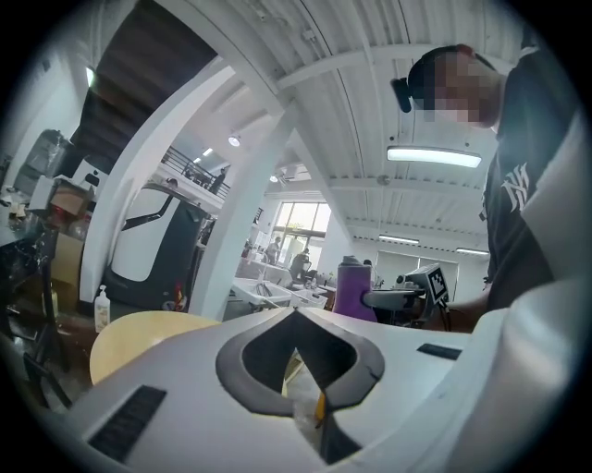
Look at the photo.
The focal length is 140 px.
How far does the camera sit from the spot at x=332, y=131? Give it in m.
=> 1.594 m.
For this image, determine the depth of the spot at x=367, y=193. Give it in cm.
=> 268.0 cm from the camera.
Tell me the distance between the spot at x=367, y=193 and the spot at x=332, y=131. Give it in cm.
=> Close to 156.2 cm.
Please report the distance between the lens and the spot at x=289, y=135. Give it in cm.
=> Maybe 132.5 cm.
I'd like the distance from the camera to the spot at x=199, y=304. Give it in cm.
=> The spot at x=199, y=304 sits about 85.6 cm away.
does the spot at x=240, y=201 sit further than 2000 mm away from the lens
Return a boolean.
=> false
